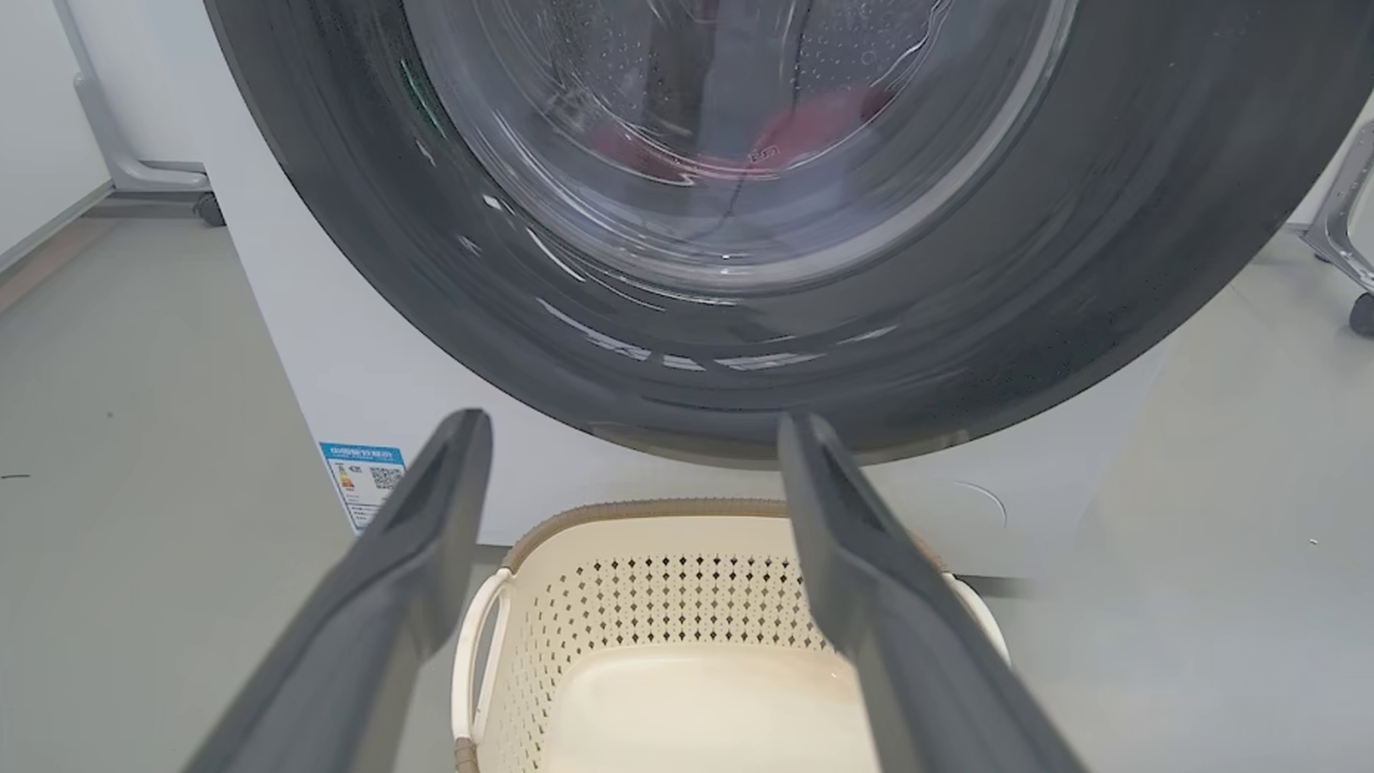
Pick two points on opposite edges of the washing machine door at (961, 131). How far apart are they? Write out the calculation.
Physical size ≈ 46.7 cm
Endpoints: (263, 131), (1346, 131)
Size in the image = 1346 - 263 = 1083 px
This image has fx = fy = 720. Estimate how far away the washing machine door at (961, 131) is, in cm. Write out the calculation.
Depth = focal length × physical size / size in the image = 720 × 46.7 / 1083 = 31.0 cm
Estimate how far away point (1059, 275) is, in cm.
35.1
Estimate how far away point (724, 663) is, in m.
0.542
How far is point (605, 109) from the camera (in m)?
0.422
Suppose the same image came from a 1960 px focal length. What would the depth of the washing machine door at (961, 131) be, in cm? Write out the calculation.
Depth = focal length × physical size / size in the image = 1960 × 46.7 / 1083 = 84.5 cm
